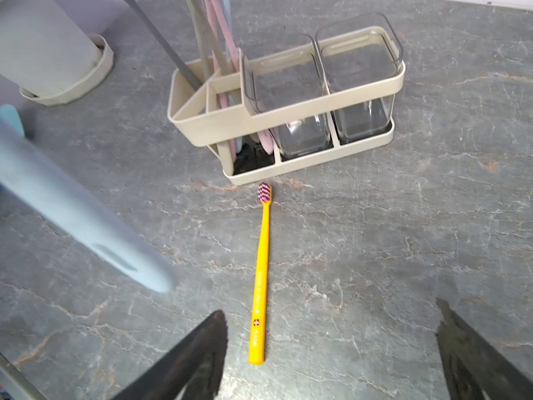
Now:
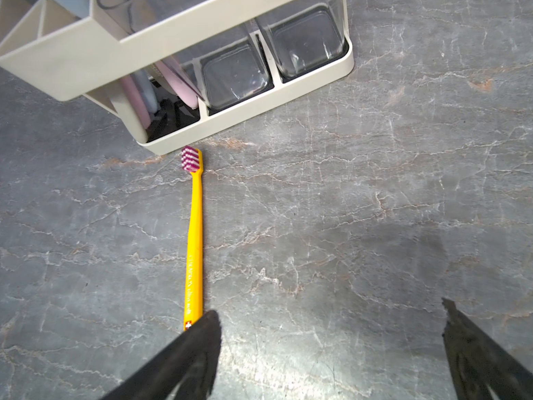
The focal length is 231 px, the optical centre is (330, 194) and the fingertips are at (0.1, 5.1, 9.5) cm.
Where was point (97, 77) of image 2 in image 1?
[227, 135]
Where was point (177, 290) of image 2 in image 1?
[244, 294]
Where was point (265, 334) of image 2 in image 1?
[314, 337]
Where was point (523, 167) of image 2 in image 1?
[518, 232]
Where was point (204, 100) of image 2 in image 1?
[280, 149]
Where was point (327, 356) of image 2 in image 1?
[363, 360]
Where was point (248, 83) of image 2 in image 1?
[313, 141]
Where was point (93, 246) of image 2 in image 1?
[177, 250]
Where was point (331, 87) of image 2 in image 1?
[374, 151]
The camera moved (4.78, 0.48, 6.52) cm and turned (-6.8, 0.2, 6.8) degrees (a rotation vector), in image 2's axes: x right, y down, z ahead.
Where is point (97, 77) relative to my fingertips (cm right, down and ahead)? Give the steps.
In image 1: (227, 135)
Lens distortion: small
Without the rotation = (227, 135) rotated by (6.8, -0.2, -6.8) degrees = (214, 118)
Shift in x = 214 - 97 = 117 px
Pixels from centre = 214 - 330 = -116 px
Depth = (focal length · move right - pixels from centre · move ahead) / shift = (231 · 4.78 - (-116) · 6.52) / 117 = (1104.18 - (-756.32)) / 117 = 1860.5 / 117 = 15.9 cm
Right of the camera ≈ -16.1 cm
Down from the camera ≈ -7.5 cm
From the fingertips = (right, down, depth) - fingertips = (-16.1, -7.5, 15.9) - (0.1, 5.1, 9.5) = (-16.2, -12.6, 6.4) cm
Between the fingers? no
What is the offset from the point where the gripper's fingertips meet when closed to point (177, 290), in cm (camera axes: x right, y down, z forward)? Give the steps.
In image 1: (244, 294)
Lens distortion: small
Without the rotation = (244, 294) rotated by (6.8, -0.2, -6.8) degrees = (257, 272)
Shift in x = 257 - 177 = 80 px
Pixels from centre = 257 - 330 = -73 px
Depth = (focal length · move right - pixels from centre · move ahead) / shift = (231 · 4.78 - (-73) · 6.52) / 80 = (1104.18 - (-475.96)) / 80 = 1580.14 / 80 = 19.8 cm
Right of the camera ≈ -13.2 cm
Down from the camera ≈ 7.7 cm
From the fingertips = (right, down, depth) - fingertips = (-13.2, 7.7, 19.8) - (0.1, 5.1, 9.5) = (-13.3, 2.6, 10.3) cm
Between the fingers? no
